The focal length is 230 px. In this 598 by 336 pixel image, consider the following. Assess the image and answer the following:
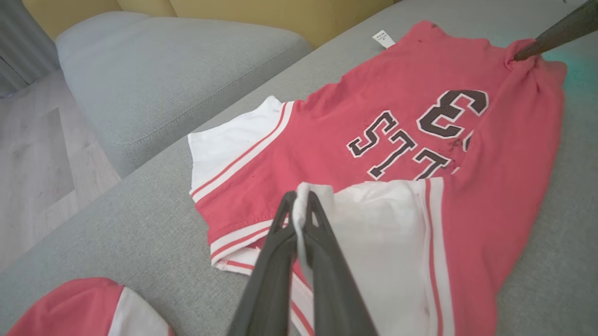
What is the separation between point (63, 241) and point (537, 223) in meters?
0.438

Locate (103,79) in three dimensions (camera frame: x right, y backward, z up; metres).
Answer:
(-0.532, -0.609, 0.224)

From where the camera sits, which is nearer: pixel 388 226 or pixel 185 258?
pixel 388 226

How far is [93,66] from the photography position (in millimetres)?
717

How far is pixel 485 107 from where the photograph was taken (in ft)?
0.734

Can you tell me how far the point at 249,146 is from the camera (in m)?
0.258

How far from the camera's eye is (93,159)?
3.181 feet

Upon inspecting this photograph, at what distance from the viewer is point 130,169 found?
1.429 feet

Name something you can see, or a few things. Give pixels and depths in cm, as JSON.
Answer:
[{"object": "yellow backrest", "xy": [279, 14], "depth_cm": 66.6}]

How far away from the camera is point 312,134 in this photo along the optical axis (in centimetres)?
24.9

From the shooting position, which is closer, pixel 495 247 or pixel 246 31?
pixel 495 247

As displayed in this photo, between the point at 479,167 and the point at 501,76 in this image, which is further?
the point at 501,76

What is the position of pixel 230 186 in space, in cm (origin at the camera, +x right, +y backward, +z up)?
(-6.6, -22.6, -2.5)

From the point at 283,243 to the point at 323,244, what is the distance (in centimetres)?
1.3

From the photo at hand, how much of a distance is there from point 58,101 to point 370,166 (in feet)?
7.333

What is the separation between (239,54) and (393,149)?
1.508 ft

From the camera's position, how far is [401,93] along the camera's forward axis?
0.266 metres

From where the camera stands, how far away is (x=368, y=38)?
415 mm
